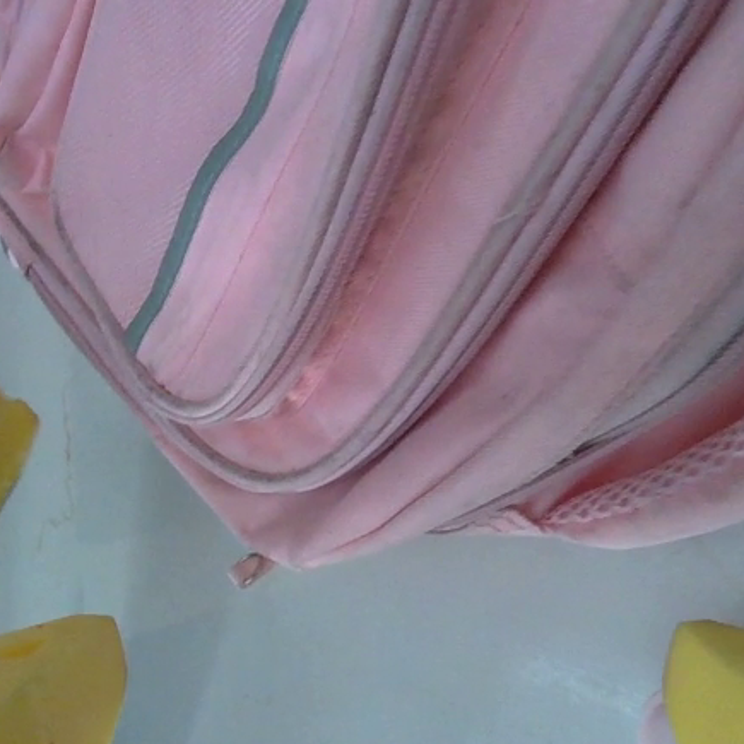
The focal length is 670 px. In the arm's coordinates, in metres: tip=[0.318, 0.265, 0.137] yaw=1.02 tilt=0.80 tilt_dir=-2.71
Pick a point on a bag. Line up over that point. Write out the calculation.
Bag: pixel (440, 223)
Going straight down, the gripper lands at: (634, 535)
Gap right in the picture ~ -0.037 m
Gap up in the picture ~ 0.074 m
Picture right, in the arm's axes = (cos(yaw), sin(yaw)) = (cos(1.02), sin(1.02)) = (0.523, 0.852)
Picture up, in the arm's axes = (-sin(yaw), cos(yaw)) = (-0.852, 0.523)
Move = gap right * picture right + gap up * picture up = -0.037 * (0.523, 0.852) + 0.074 * (-0.852, 0.523) = (-0.082, 0.007) m
New position = tip + move = (0.318, 0.265) + (-0.082, 0.007) = (0.236, 0.272) m
Distance to move = sqrt((-0.082)**2 + 0.007**2) = 0.082 m
Lined up to begin with (within 0.02 m)? 0.082 >= 0.02, so no
